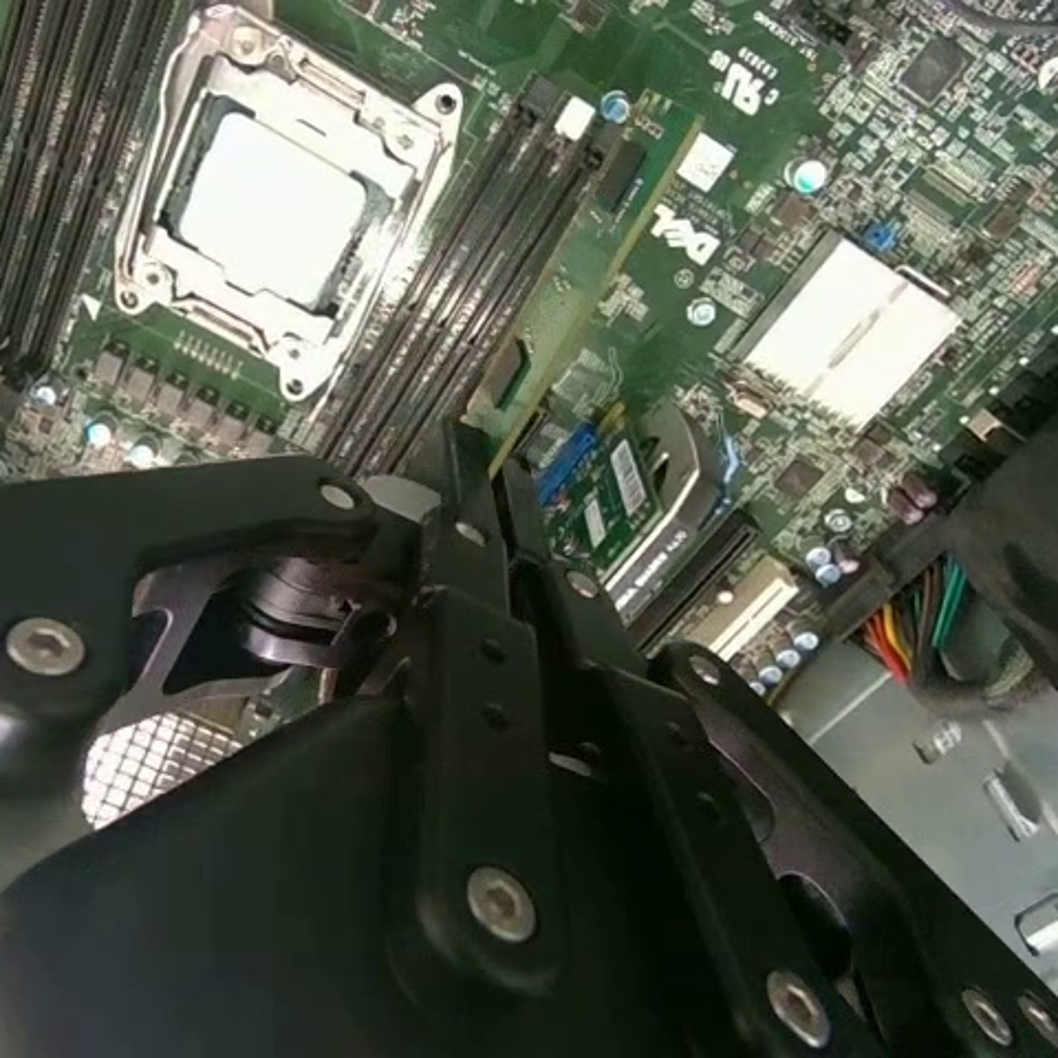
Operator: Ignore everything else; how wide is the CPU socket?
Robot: Roughly 3.1 inches
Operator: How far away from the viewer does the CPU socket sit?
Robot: Roughly 9.3 inches
